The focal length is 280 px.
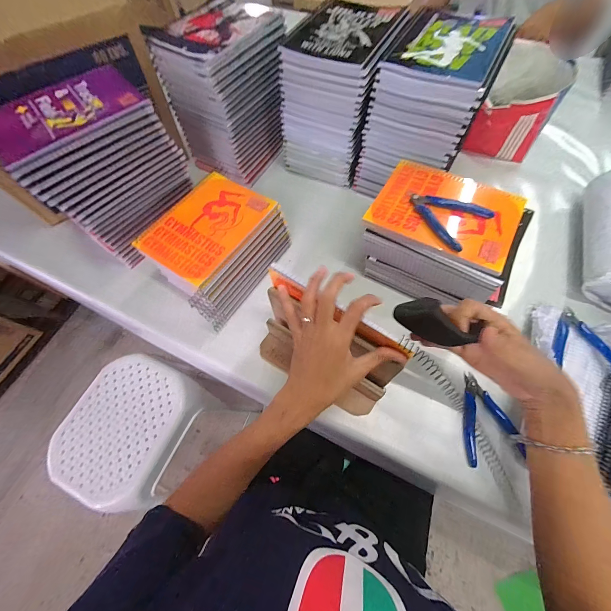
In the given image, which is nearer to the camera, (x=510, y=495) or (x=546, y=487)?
(x=546, y=487)

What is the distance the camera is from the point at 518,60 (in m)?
0.60

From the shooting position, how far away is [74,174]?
1.249ft

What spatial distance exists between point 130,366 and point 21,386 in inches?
35.49

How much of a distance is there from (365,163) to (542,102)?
0.33 meters

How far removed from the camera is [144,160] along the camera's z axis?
442 millimetres

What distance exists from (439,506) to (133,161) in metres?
1.29

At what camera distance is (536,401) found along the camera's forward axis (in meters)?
0.29

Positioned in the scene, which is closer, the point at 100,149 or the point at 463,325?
the point at 463,325

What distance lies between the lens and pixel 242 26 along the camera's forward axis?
47.3cm

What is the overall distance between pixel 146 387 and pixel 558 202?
999mm

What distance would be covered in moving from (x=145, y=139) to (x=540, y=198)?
0.76 meters

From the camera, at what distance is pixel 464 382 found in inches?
16.40

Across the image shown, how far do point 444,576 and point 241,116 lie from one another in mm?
1413

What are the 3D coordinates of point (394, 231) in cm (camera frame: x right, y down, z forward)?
(13.1, -10.9, 40.6)

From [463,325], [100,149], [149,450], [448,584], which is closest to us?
[463,325]

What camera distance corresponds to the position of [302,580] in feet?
0.75

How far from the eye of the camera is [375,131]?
478mm

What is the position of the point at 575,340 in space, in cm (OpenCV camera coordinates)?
(41.9, 5.4, 42.8)

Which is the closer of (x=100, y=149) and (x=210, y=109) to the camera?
(x=100, y=149)

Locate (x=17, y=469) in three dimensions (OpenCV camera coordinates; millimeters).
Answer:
(-1062, 607, 1019)

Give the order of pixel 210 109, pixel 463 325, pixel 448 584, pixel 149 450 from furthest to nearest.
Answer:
pixel 448 584 > pixel 149 450 > pixel 210 109 > pixel 463 325

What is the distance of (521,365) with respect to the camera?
0.26 metres
